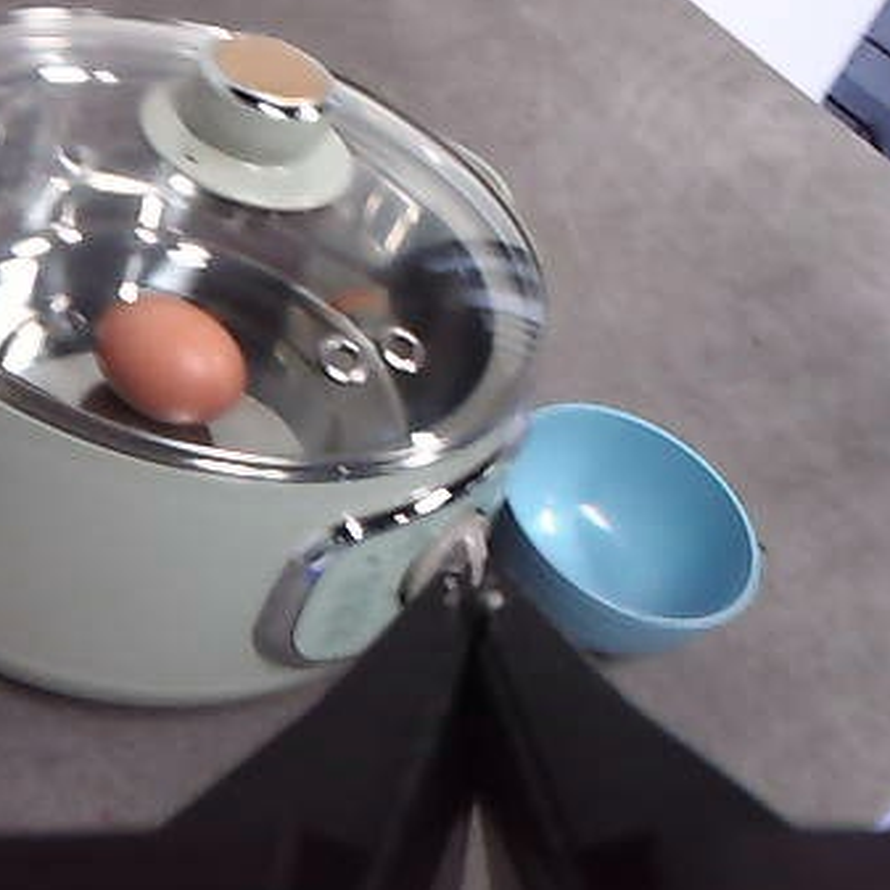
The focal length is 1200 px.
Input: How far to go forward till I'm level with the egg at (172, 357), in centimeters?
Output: 28.6
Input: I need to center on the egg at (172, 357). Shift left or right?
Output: left
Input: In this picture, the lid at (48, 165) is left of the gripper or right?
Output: left
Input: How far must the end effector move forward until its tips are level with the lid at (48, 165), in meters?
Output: 0.330
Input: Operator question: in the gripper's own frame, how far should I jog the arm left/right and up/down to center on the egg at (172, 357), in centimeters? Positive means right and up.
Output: [-10.6, -7.8]
